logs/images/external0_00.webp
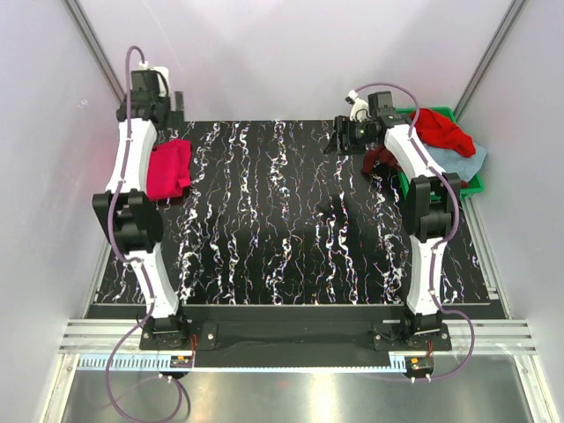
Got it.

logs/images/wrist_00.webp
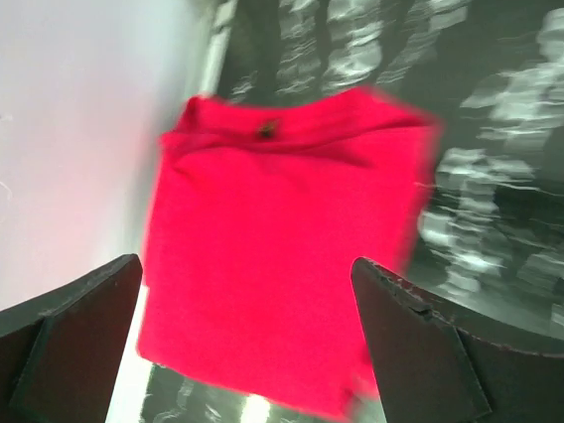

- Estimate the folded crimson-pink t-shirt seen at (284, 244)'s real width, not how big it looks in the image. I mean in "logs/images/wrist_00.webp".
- around 21.9 cm
